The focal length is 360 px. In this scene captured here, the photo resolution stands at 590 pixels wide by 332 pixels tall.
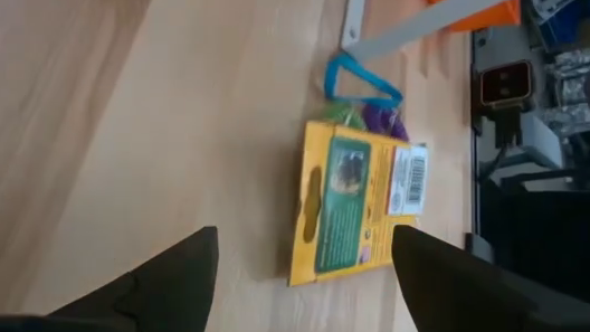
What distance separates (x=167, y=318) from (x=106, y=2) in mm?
112

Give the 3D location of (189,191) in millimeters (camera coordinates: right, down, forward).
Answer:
(-40, 10, 136)

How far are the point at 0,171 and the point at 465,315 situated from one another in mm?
121

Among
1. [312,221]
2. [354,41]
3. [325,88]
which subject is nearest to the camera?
[312,221]

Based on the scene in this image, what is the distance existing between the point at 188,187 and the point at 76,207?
1.55 inches

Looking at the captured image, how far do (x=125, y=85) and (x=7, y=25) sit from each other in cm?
3.6

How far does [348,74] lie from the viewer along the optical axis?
8.94 inches

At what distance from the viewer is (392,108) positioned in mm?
244

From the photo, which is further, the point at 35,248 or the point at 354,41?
the point at 354,41

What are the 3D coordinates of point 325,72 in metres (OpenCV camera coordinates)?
(0.017, -0.054, 0.210)

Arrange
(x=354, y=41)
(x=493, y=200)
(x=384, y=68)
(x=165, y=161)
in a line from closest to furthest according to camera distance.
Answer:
(x=165, y=161), (x=354, y=41), (x=384, y=68), (x=493, y=200)

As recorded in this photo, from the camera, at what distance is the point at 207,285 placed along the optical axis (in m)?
0.09

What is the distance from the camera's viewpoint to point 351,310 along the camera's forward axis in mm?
196

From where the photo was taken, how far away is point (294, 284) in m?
0.15

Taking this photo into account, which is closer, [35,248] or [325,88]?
[35,248]

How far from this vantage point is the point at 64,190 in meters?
0.10

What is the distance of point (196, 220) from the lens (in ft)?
0.45

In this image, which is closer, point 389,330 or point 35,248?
point 35,248

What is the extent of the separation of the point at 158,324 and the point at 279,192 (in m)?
0.11

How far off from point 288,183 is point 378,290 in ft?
0.31

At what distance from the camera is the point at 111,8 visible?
125 mm

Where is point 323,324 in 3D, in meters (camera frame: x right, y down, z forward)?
(0.014, 0.079, 0.178)

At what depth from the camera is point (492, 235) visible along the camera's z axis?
14.84 inches
